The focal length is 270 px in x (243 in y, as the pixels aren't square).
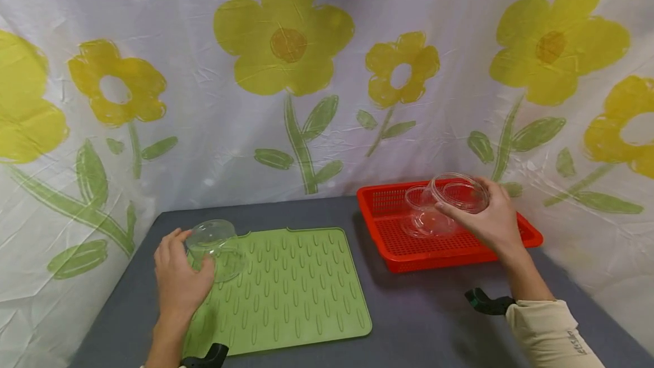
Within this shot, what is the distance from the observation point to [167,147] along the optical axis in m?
0.656

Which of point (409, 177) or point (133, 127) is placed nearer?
point (133, 127)

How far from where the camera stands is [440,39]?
614 mm

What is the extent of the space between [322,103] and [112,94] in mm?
442

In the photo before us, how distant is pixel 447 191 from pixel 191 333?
659 millimetres

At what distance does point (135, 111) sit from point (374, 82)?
54.1 cm

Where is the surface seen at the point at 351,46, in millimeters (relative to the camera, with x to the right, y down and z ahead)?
(53, -328, 586)

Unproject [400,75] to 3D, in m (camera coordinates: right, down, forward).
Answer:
(0.170, -0.278, 0.630)

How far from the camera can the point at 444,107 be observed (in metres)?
0.733

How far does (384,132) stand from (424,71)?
0.185 meters

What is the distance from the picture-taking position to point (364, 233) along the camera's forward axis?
0.717m

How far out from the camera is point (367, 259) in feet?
2.145

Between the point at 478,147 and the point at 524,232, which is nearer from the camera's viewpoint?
the point at 524,232

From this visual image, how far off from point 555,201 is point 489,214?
0.318 m

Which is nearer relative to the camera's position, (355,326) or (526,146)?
(355,326)

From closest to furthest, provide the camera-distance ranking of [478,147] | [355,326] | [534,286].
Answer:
[534,286] < [355,326] < [478,147]

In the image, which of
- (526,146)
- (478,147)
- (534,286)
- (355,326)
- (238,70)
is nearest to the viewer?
(534,286)

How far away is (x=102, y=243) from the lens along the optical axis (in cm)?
52.2

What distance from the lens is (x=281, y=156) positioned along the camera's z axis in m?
0.741

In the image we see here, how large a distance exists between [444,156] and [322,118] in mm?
403

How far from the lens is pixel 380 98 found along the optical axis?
66.3cm

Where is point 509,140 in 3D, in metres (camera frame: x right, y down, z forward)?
(0.478, -0.125, 0.714)

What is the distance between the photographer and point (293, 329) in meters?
0.502
